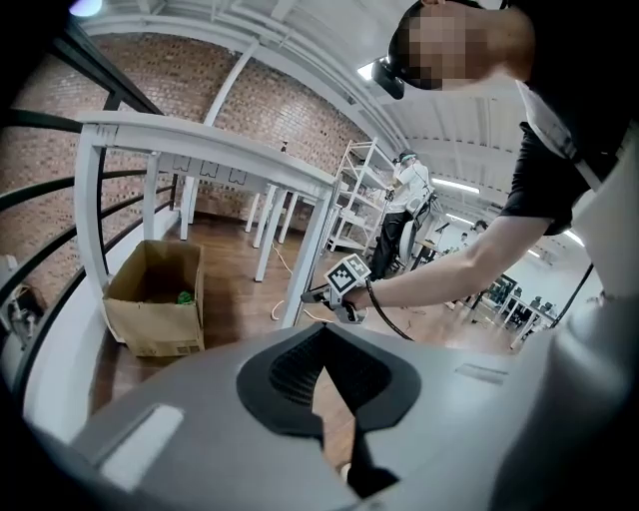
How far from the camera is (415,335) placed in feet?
3.559

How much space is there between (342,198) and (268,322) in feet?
7.972

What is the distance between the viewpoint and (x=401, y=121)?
7.134 feet

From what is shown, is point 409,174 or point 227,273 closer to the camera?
point 227,273

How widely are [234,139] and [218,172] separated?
388mm

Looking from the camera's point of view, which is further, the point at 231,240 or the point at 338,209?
the point at 338,209

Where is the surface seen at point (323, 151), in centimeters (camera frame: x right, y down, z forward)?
(5.1, -158.8, 215.8)

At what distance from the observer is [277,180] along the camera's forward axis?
382mm

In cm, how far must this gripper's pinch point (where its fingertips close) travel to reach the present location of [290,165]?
37.9

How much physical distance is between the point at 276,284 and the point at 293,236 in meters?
1.407

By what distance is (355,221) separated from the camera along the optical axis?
8.023 feet

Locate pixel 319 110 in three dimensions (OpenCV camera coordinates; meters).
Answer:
(-0.028, -2.122, 1.791)

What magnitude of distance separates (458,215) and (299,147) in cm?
521.2

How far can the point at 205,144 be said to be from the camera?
24.6 centimetres

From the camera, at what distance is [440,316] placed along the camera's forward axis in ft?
5.182

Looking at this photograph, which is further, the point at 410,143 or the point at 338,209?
the point at 410,143

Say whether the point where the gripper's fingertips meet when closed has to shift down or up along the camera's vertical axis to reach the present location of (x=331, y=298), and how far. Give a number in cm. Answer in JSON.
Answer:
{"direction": "down", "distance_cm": 6.4}

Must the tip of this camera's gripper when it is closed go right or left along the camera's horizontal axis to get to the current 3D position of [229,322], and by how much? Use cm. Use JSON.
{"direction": "left", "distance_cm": 46.3}

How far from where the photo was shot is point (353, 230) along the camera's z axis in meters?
3.239

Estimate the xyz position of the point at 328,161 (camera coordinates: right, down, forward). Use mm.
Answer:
(135, -1475, 2279)

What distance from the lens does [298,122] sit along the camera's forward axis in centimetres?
174.9

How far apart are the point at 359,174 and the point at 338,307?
7.445 feet

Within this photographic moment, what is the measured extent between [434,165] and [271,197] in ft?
13.446

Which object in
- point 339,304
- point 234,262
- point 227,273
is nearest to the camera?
point 339,304

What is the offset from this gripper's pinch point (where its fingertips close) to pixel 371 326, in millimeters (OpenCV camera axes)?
(368, 513, 897)

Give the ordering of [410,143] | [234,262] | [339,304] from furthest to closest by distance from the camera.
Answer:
[410,143] → [234,262] → [339,304]

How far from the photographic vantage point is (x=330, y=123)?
1.983 meters
